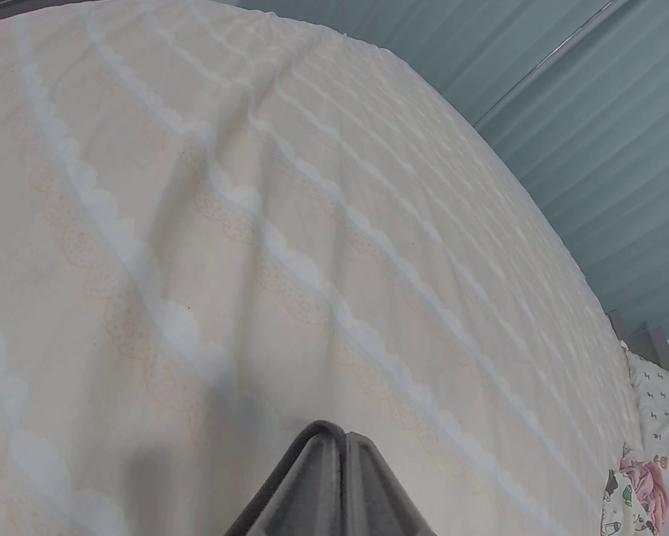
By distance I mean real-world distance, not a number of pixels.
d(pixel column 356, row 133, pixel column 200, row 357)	295 millimetres.
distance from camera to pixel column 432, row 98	762 millimetres.
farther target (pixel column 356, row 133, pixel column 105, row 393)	Pixel column 356, row 133.
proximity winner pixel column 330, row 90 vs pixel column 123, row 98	Pixel column 123, row 98.
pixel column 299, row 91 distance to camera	307 millimetres.
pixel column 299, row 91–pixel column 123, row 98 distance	203 millimetres.
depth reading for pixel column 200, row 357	109 millimetres.
